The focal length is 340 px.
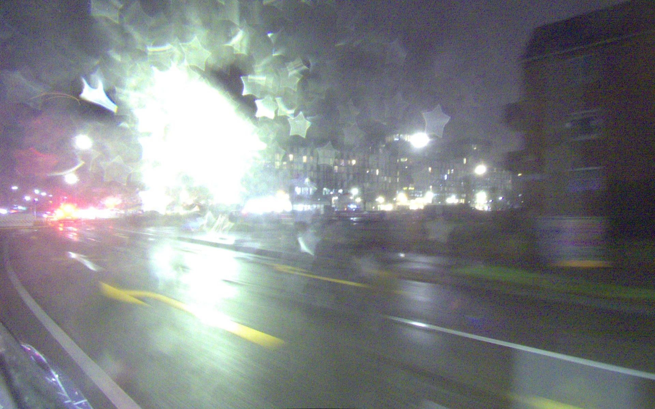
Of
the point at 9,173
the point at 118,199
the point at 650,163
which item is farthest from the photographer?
the point at 118,199

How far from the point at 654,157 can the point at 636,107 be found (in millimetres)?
2373

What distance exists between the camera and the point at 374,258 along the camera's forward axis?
12.6 meters

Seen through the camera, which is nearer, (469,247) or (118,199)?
(469,247)

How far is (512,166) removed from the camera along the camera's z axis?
20.1m

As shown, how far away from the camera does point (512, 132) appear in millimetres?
22420

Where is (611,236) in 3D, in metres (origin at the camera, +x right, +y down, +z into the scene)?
(13.65, 1.53, 16.10)

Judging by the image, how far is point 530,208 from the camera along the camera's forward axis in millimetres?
18384

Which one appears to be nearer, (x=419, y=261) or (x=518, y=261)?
(x=518, y=261)

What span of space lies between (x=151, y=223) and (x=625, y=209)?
3620 centimetres

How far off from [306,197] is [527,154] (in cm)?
6052

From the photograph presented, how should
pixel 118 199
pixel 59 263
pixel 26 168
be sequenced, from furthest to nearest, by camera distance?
pixel 118 199 → pixel 26 168 → pixel 59 263

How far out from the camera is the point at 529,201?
60.5 ft

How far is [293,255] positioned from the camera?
1033 centimetres

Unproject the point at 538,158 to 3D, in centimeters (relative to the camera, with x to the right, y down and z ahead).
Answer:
(1157, -230, 1819)

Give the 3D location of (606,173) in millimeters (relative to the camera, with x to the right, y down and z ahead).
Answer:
(13685, -1402, 16375)

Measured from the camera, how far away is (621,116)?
16.0 meters

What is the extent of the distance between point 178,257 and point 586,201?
61.4ft

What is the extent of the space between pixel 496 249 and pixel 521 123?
474 inches

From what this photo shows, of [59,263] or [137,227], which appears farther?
[137,227]

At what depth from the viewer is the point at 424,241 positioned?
11463 millimetres

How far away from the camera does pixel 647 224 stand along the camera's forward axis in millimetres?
11755

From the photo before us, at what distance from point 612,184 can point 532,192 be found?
497 centimetres
